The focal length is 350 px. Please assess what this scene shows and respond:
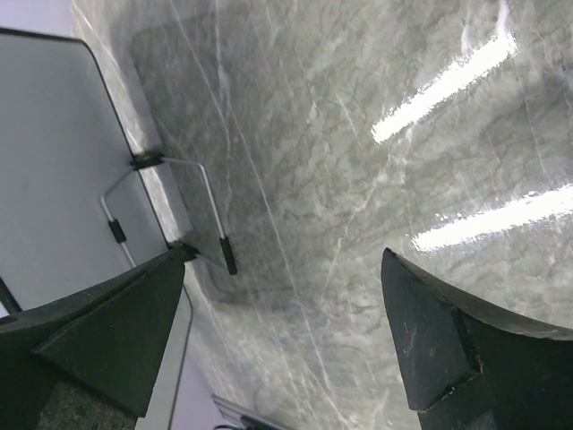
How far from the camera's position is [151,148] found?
484 mm

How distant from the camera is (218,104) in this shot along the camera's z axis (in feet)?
1.054

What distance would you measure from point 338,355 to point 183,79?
318 millimetres

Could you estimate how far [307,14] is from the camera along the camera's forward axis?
0.213 meters

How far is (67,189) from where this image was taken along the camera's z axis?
1.030 ft

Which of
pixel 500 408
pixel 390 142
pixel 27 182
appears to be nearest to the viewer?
pixel 500 408

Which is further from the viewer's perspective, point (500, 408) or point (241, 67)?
point (241, 67)

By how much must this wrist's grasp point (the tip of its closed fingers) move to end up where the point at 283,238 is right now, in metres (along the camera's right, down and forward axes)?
(-0.005, 0.006, 0.191)

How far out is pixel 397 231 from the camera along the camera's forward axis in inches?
9.24

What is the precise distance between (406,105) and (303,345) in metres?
0.309

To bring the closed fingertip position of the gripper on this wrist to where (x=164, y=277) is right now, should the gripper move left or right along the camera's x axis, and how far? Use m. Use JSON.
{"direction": "left", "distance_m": 0.041}

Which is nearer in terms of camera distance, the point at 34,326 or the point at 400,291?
the point at 34,326

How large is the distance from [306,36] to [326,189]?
106 mm

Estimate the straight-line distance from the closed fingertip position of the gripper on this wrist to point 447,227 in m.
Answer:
0.112

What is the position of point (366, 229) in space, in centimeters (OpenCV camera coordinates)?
(5.3, 1.2, 25.5)

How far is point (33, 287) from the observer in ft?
0.794

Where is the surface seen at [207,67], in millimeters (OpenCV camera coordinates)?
(-76, -129, 310)

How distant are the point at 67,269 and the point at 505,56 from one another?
0.328 meters

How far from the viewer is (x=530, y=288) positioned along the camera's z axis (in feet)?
0.610

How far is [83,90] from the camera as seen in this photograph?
0.387 metres

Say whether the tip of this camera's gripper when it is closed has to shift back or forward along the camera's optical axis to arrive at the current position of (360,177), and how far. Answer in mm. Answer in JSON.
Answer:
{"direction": "forward", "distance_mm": 89}

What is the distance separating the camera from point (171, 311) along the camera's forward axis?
135mm

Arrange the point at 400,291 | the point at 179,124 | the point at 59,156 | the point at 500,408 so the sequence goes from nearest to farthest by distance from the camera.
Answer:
the point at 500,408, the point at 400,291, the point at 59,156, the point at 179,124

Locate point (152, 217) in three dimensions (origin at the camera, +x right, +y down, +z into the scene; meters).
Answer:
(-0.202, 0.005, 0.503)

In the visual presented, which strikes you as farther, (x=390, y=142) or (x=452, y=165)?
(x=390, y=142)

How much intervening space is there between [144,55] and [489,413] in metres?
0.432

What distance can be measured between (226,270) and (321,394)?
19.9 centimetres
